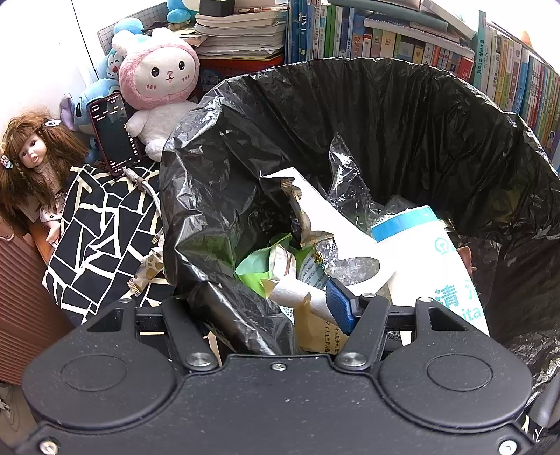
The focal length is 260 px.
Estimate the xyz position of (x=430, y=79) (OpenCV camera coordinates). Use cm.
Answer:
(13.4, -12.4, 17.5)

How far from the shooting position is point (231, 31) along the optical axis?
0.403m

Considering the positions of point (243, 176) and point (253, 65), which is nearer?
point (243, 176)

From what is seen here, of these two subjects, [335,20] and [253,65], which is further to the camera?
[253,65]

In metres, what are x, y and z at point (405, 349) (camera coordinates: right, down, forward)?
(0.036, 0.036, 0.060)

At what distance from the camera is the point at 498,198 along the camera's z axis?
16.2 centimetres

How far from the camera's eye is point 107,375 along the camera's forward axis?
0.150 ft

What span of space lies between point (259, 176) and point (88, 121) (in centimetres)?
45.0

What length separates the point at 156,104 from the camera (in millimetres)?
415

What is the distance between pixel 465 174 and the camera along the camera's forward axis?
187 mm

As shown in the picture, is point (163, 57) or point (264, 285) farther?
point (163, 57)

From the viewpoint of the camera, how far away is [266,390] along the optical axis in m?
0.050

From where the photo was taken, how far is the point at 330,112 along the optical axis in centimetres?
22.7

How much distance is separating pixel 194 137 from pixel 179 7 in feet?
1.894

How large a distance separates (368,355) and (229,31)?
1.786 ft

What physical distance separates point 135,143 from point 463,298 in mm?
543

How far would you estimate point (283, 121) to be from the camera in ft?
0.737
